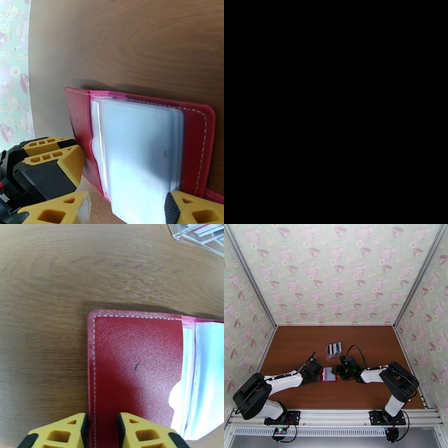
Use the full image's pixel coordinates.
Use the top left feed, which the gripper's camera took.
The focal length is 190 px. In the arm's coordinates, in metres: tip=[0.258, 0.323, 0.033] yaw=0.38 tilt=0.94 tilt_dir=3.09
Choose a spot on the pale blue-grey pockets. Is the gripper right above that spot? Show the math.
Pale blue-grey pockets: pixel (141, 149)
Spot straight below the gripper: (157, 185)
Offset right in the image ≈ -0.012 m
Offset up in the image ≈ 0.020 m
Image right, in the arm's axes = (cos(yaw), sin(yaw)) = (cos(0.38), sin(0.38)) = (0.929, 0.371)
Image up, in the arm's axes = (-sin(yaw), cos(yaw)) = (-0.371, 0.929)
Move = offset right · image right + offset up · image up = -0.012 · (0.929, 0.371) + 0.020 · (-0.371, 0.929) = (-0.019, 0.014) m
New position = tip + move = (0.258, 0.323) + (-0.019, 0.014) = (0.239, 0.337) m
Distance to move = √((-0.019)² + 0.014²) = 0.024 m
Lined up (within 0.02 m)? 0.024 ≥ 0.02, so no
